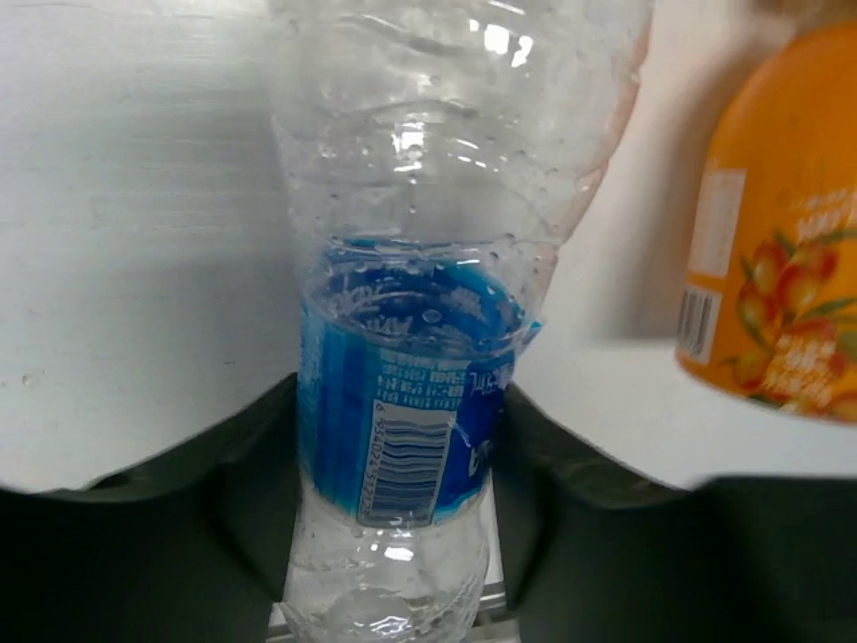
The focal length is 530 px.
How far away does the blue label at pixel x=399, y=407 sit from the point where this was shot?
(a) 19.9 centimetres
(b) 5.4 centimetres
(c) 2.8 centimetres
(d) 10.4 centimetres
(d)
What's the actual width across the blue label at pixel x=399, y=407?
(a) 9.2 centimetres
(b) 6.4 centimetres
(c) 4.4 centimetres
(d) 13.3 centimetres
(c)
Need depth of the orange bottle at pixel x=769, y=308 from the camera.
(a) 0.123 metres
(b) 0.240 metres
(a)
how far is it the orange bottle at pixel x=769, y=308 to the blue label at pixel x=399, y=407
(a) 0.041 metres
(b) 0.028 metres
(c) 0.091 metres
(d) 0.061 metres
(c)
